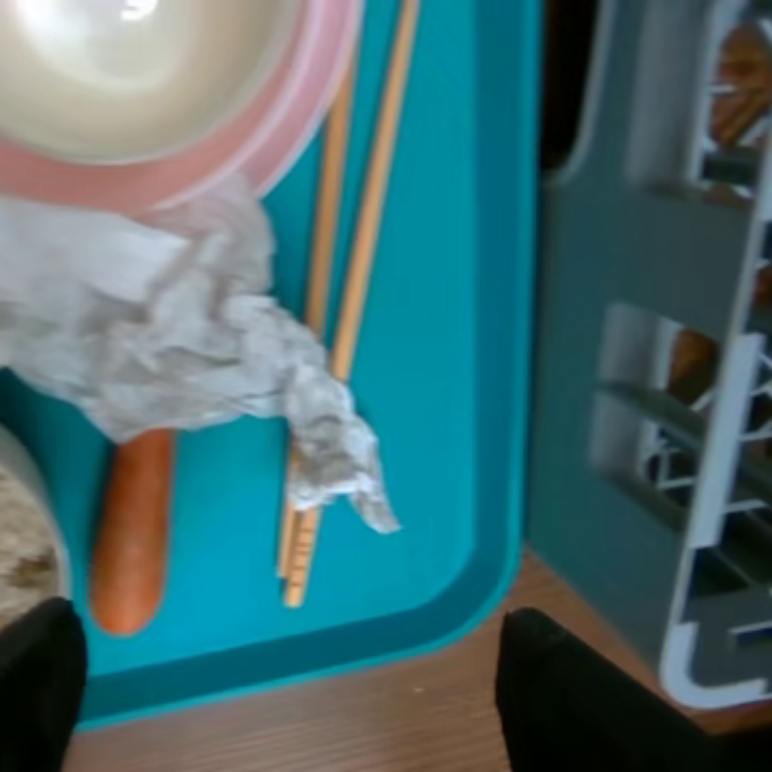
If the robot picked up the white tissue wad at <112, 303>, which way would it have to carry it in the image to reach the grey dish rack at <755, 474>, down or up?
Down.
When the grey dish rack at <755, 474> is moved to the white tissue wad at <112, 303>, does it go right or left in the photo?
Left.
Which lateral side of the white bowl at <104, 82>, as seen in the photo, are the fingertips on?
Right.
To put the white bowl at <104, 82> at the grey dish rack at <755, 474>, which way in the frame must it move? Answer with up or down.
Down.
